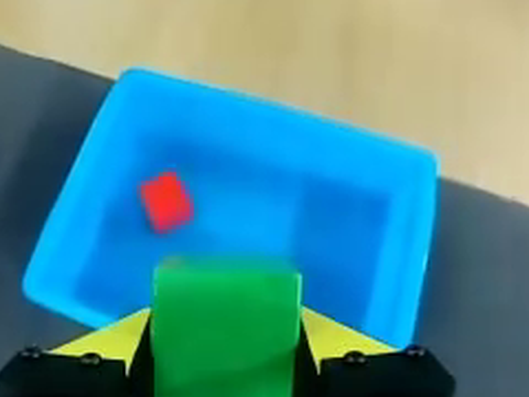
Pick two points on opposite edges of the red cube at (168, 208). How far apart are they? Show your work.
Actual size ~ 3.8 cm
Edge pixels: (156, 175), (176, 226)
Apparent size = sqrt((176 - 156)**2 + (226 - 175)**2) = 55 px
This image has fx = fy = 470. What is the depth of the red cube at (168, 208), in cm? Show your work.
Distance from the camera = focal length * actual size / apparent size = 470 * 3.8 / 55 = 32.5 cm
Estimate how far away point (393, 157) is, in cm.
29.9
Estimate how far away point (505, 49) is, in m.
1.374
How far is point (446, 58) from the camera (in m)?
1.340
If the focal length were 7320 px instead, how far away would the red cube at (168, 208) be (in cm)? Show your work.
Distance from the camera = focal length * actual size / apparent size = 7320 * 3.8 / 55 = 505.7 cm
